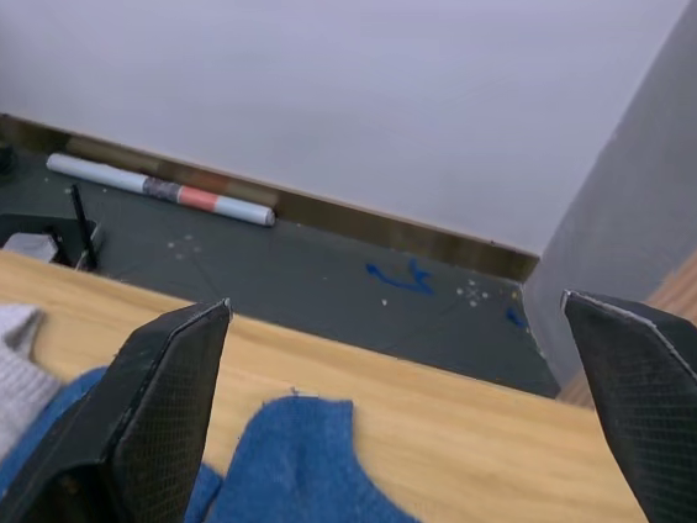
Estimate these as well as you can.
Checking: how far is the blue socks at (x=297, y=485) from my camera right now, in millimeters? Its depth is about 214 millimetres.
Which is closer to where the photo was taken from, the spot at pixel (x=274, y=373) or the spot at pixel (x=640, y=325)? The spot at pixel (x=640, y=325) is closest.
Which has the larger distance to the camera, the spot at pixel (x=260, y=342) or the spot at pixel (x=297, y=453)? The farther one is the spot at pixel (x=260, y=342).
What distance is the spot at pixel (x=524, y=407) from the camera at, in millimeters? It's 248 millimetres away.
What margin of depth does the spot at pixel (x=170, y=168) have over the spot at pixel (x=589, y=311), in millimeters? The spot at pixel (x=170, y=168) is farther by 1153 millimetres.
Measure the blue socks at (x=297, y=485) to the spot at pixel (x=260, y=342), straight line. (in millimeters) That's roughly 78 millimetres.
I'd like to know the distance between the spot at pixel (x=589, y=311) and the spot at pixel (x=274, y=373). (in millimeters) Best guess: 184 millimetres.
dist the spot at pixel (x=170, y=168) to the spot at pixel (x=297, y=453), in millimeters? The distance is about 1162 millimetres.
